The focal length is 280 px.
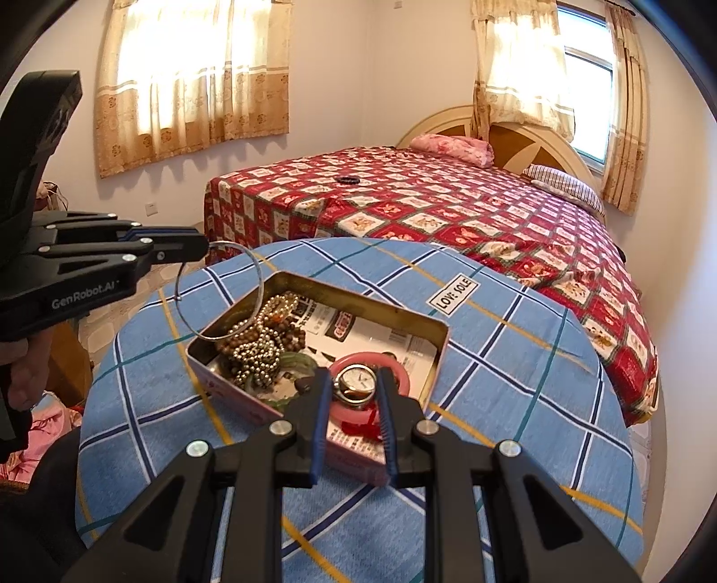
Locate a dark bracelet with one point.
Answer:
[347,180]

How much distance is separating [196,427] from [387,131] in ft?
9.267

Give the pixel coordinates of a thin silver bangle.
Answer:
[215, 292]

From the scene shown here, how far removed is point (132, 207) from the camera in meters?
1.332

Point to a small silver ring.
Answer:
(355, 395)

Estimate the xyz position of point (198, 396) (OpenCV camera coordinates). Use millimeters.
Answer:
(-142, 84, 220)

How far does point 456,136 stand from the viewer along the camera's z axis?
1.750 meters

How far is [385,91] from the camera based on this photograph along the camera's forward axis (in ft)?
6.798

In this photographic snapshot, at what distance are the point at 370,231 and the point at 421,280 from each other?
8.70 inches

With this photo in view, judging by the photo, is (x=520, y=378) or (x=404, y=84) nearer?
(x=520, y=378)

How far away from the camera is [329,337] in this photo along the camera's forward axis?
28.9 centimetres

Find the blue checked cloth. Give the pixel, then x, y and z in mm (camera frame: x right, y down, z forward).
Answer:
(516, 372), at (176, 71, 247)

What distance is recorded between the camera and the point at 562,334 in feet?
0.916

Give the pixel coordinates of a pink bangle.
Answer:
(399, 372)

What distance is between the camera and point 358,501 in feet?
0.529

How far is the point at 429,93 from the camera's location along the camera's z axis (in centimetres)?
182.7

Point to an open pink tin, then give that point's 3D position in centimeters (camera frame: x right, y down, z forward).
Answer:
[359,296], at (0.9, -1.0, 27.7)

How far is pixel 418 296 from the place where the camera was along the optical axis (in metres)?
0.342

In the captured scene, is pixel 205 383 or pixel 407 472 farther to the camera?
pixel 205 383

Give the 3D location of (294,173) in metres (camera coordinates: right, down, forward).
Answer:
(-0.215, -0.514, 0.962)

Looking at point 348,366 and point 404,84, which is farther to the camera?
point 404,84

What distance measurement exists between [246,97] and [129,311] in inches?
63.60

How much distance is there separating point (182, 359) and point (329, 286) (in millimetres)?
177
